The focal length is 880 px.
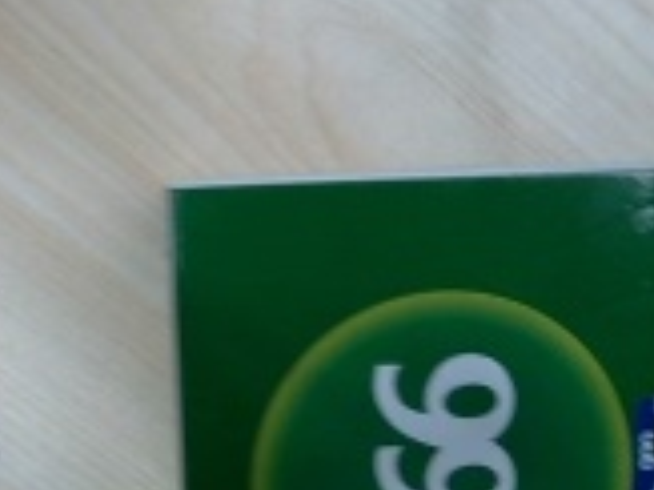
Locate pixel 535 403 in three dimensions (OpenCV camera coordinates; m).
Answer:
(0.029, 0.022, 0.126)

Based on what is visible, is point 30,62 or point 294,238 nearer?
point 294,238

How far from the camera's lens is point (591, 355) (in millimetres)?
127

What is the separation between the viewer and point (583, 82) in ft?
0.674

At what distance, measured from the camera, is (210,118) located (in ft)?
0.629

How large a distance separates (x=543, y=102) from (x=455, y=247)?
0.093 meters

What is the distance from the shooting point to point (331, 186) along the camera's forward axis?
120mm

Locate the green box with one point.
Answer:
(439,471)

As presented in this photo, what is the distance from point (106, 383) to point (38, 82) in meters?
0.068

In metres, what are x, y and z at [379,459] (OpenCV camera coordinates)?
(0.007, 0.030, 0.122)

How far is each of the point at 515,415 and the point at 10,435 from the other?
117 mm

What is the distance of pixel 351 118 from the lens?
19.7 centimetres

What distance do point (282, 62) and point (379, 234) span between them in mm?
84

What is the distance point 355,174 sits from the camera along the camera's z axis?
19.8cm

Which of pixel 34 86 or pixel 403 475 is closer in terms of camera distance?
pixel 403 475

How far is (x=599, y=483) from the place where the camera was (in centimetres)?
12.8

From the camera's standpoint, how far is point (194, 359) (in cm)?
11.8
